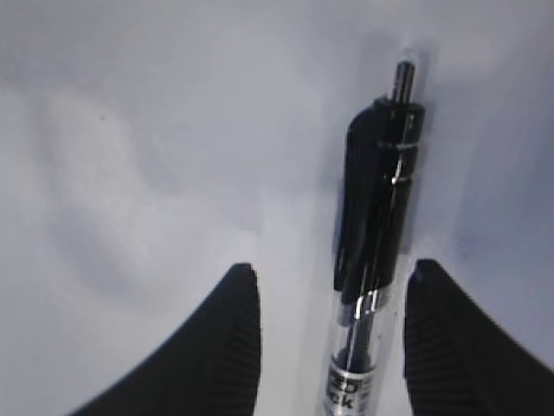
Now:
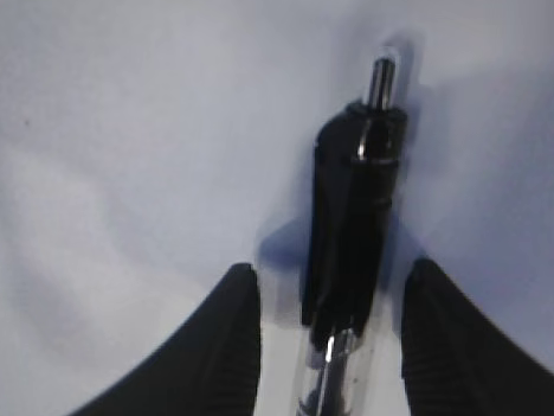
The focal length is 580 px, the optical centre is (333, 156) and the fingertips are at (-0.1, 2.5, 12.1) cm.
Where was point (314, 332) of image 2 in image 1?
[344, 294]
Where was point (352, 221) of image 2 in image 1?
[378, 195]
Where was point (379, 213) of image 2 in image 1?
[401, 190]
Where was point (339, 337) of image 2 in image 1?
[366, 297]
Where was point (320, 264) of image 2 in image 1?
[349, 236]
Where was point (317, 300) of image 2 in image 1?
[348, 266]
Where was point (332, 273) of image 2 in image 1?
[361, 241]
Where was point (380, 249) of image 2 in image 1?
[402, 220]
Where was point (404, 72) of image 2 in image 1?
[422, 73]
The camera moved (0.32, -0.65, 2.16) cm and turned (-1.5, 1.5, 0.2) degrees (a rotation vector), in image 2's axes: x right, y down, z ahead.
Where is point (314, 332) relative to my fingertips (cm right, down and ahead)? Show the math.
In image 1: (344, 294)
Lens distortion: small
Corrected for the turn = (344, 294) rotated by (1.5, -1.5, -0.2) degrees = (329, 278)
Shift in y = 278 - 332 = -54 px
Pixels from centre = 278 - 156 = 122 px
Depth = (focal length * move down - pixels from centre * move ahead) / shift = (580 * (-0.65) - 122 * 2.16) / (-54) = (-377 - 263.52) / (-54) = -640.52 / (-54) = 11.9 cm
Right of the camera = (x - centre x) * depth / focal length = (314 - 333) * 11.9 / 580 = -0.4 cm
Down from the camera = (y - centre y) * depth / focal length = (332 - 156) * 11.9 / 580 = 3.6 cm
Offset = (right, down, depth) - fingertips = (-0.4, 3.6, 11.9) - (-0.1, 2.5, 12.1) = (-0.3, 1.1, -0.2) cm
Would closing now pinch that exact spot? yes
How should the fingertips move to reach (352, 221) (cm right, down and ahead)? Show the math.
In image 1: (378, 195)
Lens distortion: small
Corrected for the turn = (378, 195) rotated by (1.5, -1.5, -0.2) degrees = (363, 180)
Shift in y = 180 - 221 = -41 px
Pixels from centre = 180 - 156 = 24 px
Depth = (focal length * move down - pixels from centre * move ahead) / shift = (580 * (-0.65) - 24 * 2.16) / (-41) = (-377 - 51.84) / (-41) = -428.84 / (-41) = 10.5 cm
Right of the camera = (x - centre x) * depth / focal length = (352 - 333) * 10.5 / 580 = 0.3 cm
Down from the camera = (y - centre y) * depth / focal length = (221 - 156) * 10.5 / 580 = 1.2 cm
Offset = (right, down, depth) - fingertips = (0.3, 1.2, 10.5) - (-0.1, 2.5, 12.1) = (0.4, -1.3, -1.6) cm
Would closing now pinch that exact spot? no
